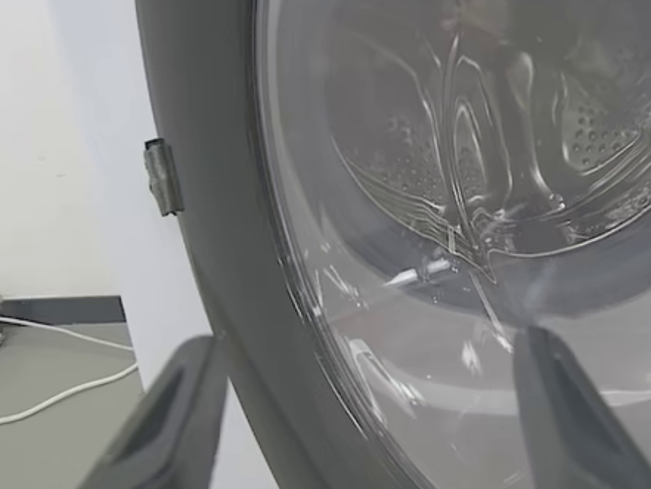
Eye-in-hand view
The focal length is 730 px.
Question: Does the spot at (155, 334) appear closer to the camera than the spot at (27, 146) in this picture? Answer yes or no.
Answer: Yes.

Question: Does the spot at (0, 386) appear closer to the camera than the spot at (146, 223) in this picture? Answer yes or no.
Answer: No.

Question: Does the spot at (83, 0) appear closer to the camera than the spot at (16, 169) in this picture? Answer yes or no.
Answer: Yes.

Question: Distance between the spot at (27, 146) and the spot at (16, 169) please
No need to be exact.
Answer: 4 centimetres.

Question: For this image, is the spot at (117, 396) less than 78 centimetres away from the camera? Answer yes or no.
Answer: No.

